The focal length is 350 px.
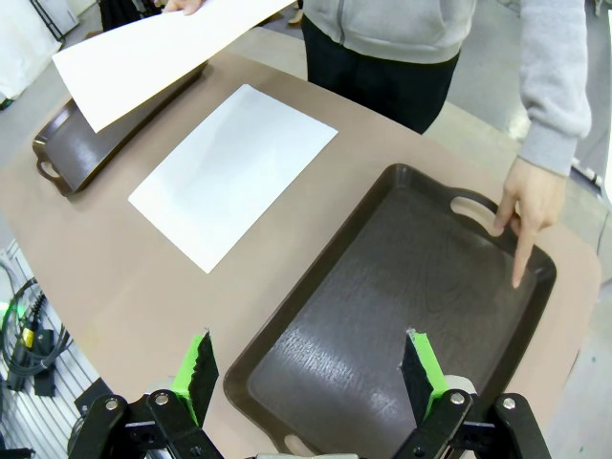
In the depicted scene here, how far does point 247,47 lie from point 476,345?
2.182m

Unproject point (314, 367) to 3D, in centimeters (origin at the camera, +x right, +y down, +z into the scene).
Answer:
(0.9, 15.2, 39.6)

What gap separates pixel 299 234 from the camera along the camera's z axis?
18.55 inches

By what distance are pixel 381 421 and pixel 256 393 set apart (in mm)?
153

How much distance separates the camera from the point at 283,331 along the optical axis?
1.364ft

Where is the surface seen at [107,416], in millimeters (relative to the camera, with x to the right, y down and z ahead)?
(-57, 50, 78)

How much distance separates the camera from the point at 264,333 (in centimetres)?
40.2

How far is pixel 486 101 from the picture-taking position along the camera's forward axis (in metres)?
1.674

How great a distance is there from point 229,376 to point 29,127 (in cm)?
288.3

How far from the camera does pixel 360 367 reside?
39.0 cm

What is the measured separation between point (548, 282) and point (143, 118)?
0.713m

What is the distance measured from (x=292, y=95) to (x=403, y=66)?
0.725ft

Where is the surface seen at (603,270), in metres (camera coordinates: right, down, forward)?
(1.471, 0.146, 1.248)

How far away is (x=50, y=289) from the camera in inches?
18.85

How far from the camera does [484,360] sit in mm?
375

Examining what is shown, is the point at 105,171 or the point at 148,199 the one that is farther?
the point at 105,171

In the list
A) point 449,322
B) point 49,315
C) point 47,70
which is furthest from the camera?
point 47,70

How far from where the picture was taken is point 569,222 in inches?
54.02

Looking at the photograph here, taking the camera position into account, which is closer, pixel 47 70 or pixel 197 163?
pixel 197 163

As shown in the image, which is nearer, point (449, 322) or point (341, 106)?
point (449, 322)

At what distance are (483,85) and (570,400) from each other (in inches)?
68.63

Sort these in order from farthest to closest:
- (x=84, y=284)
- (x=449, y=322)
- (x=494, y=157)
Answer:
1. (x=494, y=157)
2. (x=84, y=284)
3. (x=449, y=322)

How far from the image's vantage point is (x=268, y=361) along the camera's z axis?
0.403 meters
